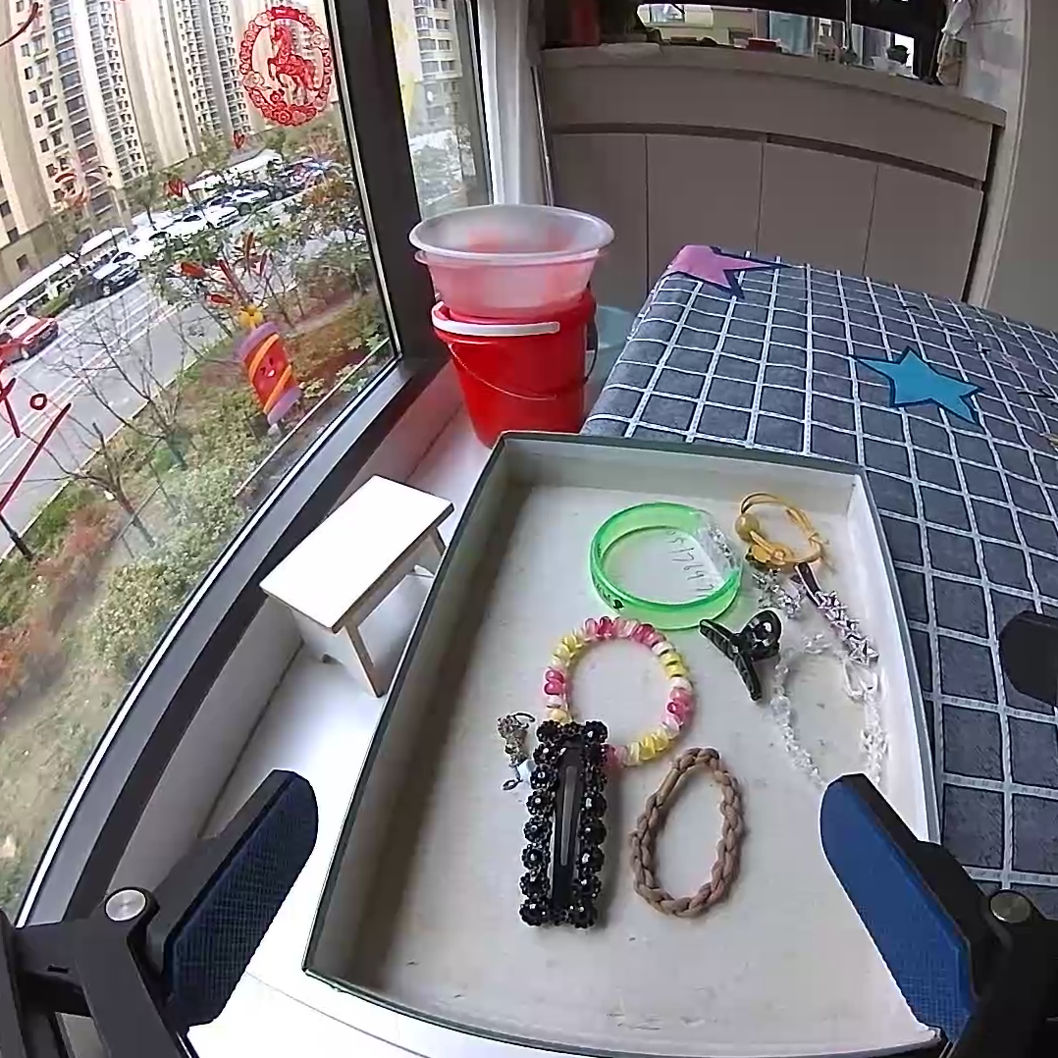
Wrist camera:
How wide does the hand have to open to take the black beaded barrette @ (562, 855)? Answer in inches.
1.1 inches.

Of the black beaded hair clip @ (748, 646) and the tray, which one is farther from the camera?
The black beaded hair clip.

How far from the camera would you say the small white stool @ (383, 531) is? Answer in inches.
34.5 inches.

